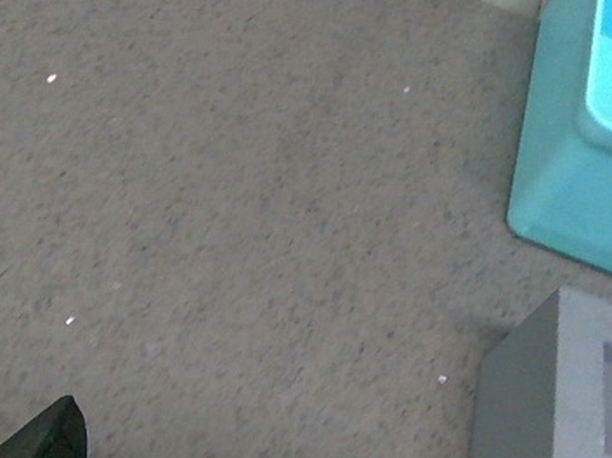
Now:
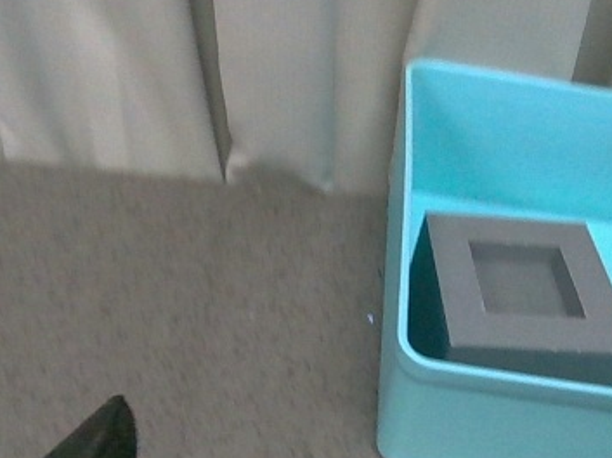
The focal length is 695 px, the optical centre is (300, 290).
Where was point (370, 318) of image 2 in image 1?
[511, 116]
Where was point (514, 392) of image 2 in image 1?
out of view
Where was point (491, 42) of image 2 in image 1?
out of view
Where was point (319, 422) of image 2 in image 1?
[459, 189]
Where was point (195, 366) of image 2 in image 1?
[355, 119]
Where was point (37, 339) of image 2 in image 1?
[217, 63]
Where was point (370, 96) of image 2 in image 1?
out of view
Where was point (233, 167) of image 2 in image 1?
out of view
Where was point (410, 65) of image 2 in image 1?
out of view
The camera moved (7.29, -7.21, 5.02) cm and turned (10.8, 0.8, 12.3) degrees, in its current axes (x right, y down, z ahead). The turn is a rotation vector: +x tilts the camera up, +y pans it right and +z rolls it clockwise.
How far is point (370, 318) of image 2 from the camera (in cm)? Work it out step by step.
Same point in image 1: (511, 116)
Lens distortion: small
Without the rotation = (511, 116) rotated by (-10.8, -0.8, -12.3) degrees = (467, 212)
Shift in y = 212 - 318 = -106 px
Pixels from centre = 212 - 290 = -78 px
Depth = (focal length · move down - pixels from centre · move ahead) / shift = (695 · (-7.21) - (-78) · 5.02) / (-106) = (-5010.95 - (-391.56)) / (-106) = -4619.39 / (-106) = 43.6 cm
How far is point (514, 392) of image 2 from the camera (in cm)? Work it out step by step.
Same point in image 1: out of view, so can't triangulate
Depth ≈ 28.4 cm
